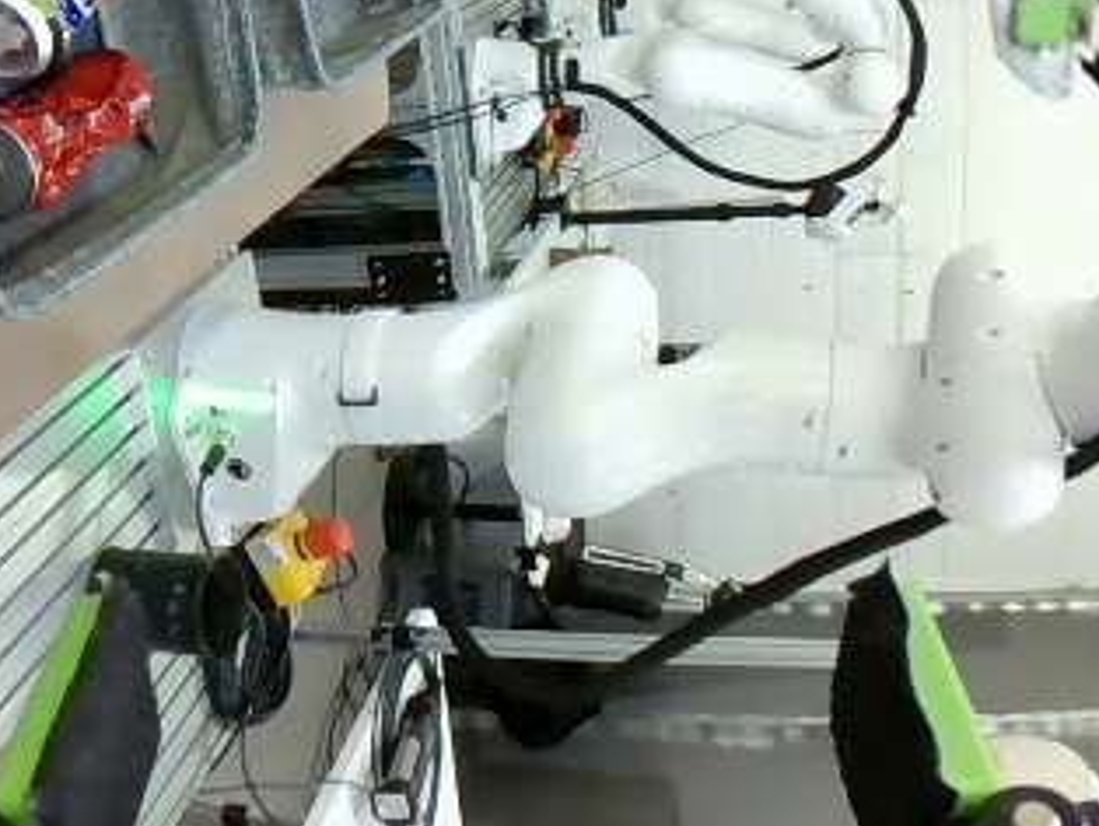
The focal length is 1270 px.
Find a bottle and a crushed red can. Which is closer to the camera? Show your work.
Bottle: pixel (288, 554), depth ≈ 113.0 cm
Crushed red can: pixel (40, 141), depth ≈ 54.2 cm
Compare the depths: 54.2 < 113.0
Closer: crushed red can
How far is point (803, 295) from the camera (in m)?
3.977
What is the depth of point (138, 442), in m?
1.003
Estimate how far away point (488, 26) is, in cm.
233.0
